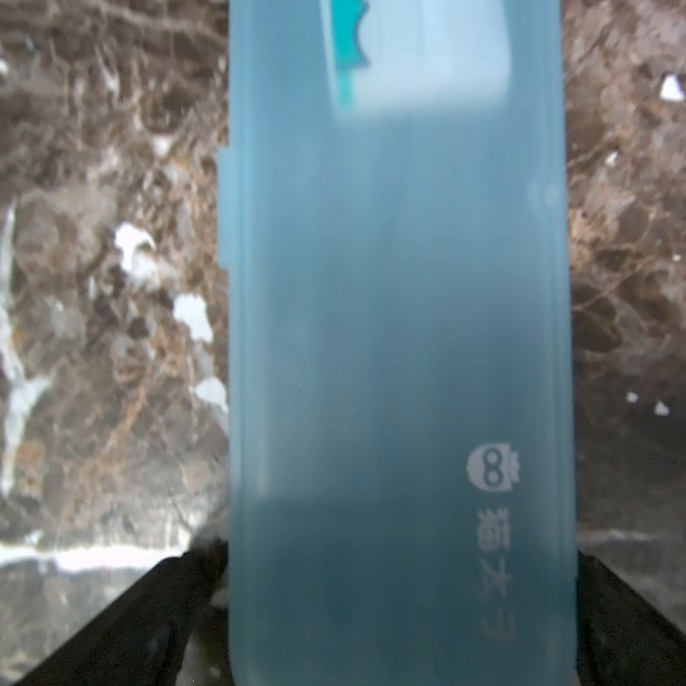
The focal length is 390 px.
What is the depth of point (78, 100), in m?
0.100
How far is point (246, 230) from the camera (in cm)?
9.8
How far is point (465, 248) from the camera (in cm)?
9.8
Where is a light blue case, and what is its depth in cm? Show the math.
Location: (392, 212)
Opposite edges: (230, 347), (570, 338)
Size in pixels = sqrt((570 - 230)^2 + (347 - 338)^2) = 340 px
Physical size ≈ 8.6 cm
Distance from the camera = focal length * physical size / size in pixels = 390 * 8.6 / 340 = 9.9 cm
